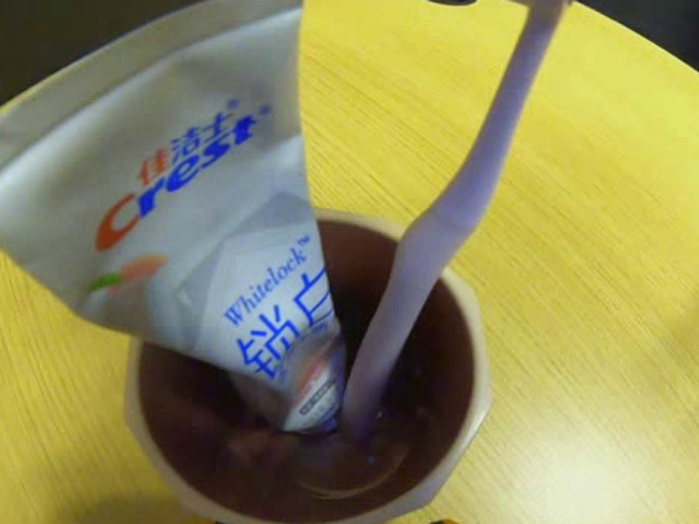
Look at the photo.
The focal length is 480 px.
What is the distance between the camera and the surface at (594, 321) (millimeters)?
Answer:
Roughly 213 mm from the viewpoint.
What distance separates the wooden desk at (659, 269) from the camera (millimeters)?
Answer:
The camera is 226 mm from the wooden desk at (659, 269).
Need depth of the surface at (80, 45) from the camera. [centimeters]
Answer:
Depth: 30.2 cm.
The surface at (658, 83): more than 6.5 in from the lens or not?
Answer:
Yes
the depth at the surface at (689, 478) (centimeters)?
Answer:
I'd estimate 16.9 cm.
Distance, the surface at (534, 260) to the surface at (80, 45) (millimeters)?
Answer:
Around 377 mm.
